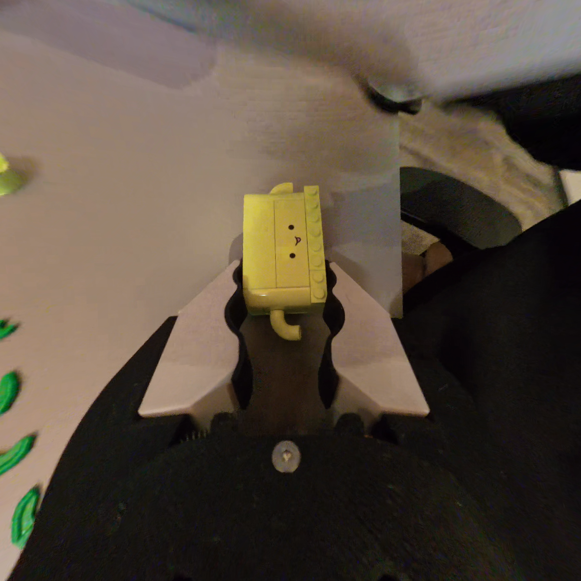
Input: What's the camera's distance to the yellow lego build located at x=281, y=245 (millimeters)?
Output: 123 mm.
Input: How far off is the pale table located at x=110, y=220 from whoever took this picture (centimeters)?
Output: 13.3 cm.
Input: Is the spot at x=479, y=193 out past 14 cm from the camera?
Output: Yes.
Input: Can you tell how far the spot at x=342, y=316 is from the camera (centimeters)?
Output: 9.7 cm.
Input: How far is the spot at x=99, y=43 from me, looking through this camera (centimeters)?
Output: 15.7 cm.
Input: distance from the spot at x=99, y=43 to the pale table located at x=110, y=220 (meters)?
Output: 0.126 m.
